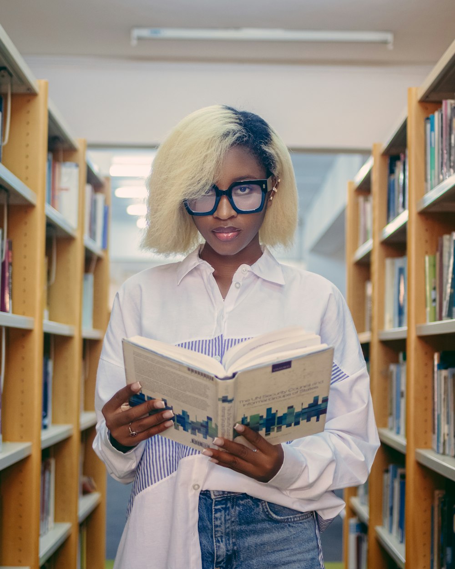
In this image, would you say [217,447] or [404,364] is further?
[404,364]

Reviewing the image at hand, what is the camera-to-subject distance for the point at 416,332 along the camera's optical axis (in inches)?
88.8

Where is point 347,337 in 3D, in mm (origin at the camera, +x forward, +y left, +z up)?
(1302, -247, -110)

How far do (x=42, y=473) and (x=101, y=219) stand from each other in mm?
1504

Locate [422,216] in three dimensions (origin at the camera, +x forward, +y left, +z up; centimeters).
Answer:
(229, -71, 25)

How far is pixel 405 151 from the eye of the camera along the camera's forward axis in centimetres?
289

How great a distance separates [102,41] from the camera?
3592mm

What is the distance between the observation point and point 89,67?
3.83 meters

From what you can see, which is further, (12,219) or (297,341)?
(12,219)

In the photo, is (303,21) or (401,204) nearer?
(401,204)

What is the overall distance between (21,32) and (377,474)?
9.65 feet

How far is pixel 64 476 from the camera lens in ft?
9.32

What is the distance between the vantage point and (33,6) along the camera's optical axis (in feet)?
10.3

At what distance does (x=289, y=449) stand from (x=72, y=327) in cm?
193

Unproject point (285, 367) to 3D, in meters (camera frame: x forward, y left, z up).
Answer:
(1.02, -0.09, -0.13)

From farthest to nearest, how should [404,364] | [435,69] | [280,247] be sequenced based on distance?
[404,364], [435,69], [280,247]

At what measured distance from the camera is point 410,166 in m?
2.31

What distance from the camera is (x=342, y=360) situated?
1284 millimetres

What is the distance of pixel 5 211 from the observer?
2168mm

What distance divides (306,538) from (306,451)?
176 mm

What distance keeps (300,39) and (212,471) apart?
283 cm

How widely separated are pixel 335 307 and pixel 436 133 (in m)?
1.18

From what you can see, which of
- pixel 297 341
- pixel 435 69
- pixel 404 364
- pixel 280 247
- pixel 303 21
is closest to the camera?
pixel 297 341
